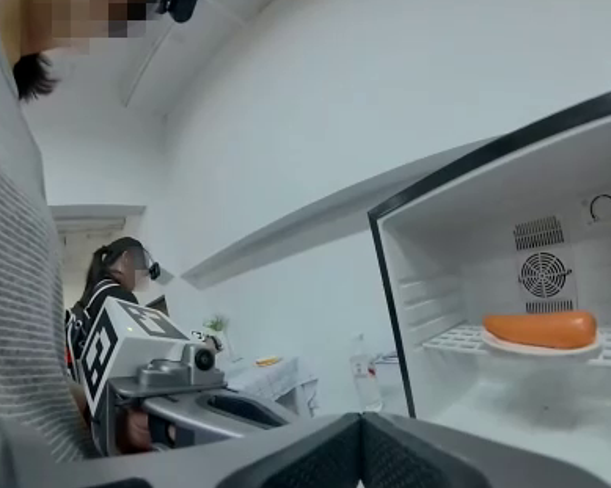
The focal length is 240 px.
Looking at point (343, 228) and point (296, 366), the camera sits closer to point (343, 228).
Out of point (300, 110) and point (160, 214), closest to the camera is point (300, 110).
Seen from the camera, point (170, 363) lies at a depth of 16 cm.
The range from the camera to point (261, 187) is 129 cm.
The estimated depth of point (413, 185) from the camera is 32 cm.
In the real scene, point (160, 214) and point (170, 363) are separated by 245 cm, point to point.
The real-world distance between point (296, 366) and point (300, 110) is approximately 137 cm.
